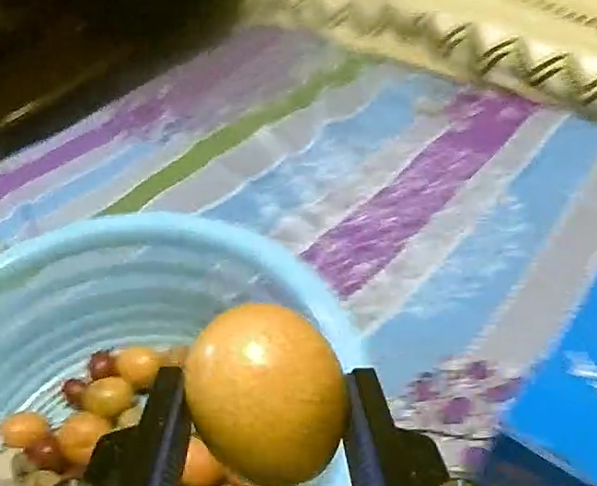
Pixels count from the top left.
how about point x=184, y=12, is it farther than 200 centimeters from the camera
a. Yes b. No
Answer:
b. No
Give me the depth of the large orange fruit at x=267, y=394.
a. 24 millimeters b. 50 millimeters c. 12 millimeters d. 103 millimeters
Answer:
d. 103 millimeters
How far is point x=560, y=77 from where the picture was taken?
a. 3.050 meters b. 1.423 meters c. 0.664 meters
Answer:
c. 0.664 meters
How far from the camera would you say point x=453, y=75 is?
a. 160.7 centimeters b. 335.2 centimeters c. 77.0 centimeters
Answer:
c. 77.0 centimeters
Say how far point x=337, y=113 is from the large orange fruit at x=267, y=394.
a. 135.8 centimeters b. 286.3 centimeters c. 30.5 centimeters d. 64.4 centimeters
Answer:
d. 64.4 centimeters
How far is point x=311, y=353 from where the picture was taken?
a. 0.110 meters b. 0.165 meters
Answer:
a. 0.110 meters
